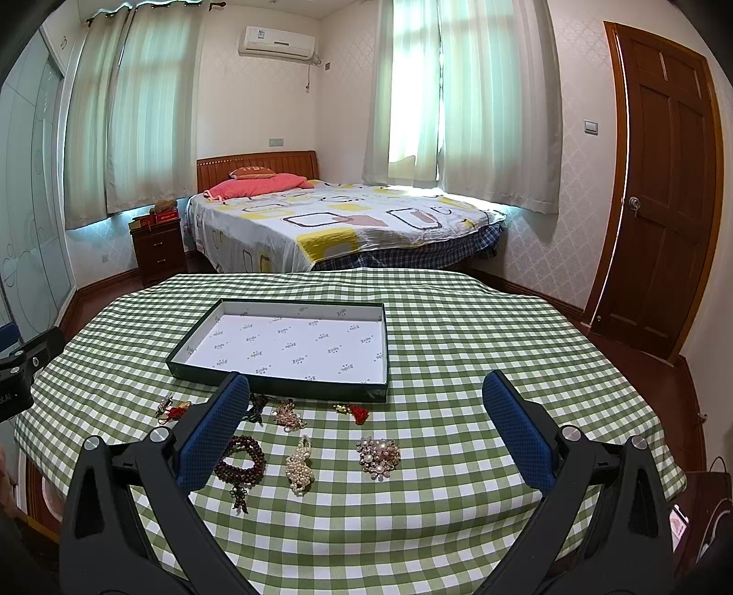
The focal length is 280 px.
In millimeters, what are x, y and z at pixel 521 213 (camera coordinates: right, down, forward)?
(1002, -528, 1583)

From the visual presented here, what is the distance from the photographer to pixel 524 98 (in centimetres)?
121.2

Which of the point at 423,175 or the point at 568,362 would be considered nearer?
the point at 568,362

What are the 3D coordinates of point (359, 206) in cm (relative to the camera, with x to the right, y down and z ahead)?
(-3.6, -45.2, 139.1)

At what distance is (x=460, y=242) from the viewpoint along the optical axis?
1.383 metres

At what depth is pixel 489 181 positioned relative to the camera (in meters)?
1.570

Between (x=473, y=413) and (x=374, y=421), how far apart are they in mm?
129

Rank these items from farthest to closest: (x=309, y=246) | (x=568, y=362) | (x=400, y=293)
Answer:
(x=309, y=246) → (x=400, y=293) → (x=568, y=362)

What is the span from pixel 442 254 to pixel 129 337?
1.256 metres

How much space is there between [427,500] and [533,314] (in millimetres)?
498

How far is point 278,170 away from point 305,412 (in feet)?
9.469

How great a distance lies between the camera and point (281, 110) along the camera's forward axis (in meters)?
2.479

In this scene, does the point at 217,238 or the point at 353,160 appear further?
the point at 353,160

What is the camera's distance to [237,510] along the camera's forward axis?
0.196 m

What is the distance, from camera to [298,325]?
1.663 ft

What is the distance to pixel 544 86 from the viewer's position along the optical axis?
1053mm

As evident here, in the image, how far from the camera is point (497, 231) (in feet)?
5.020

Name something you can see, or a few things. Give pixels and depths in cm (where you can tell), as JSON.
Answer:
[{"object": "brown bead bracelet", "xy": [245, 462]}, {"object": "tray", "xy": [280, 382], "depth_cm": 33.7}]
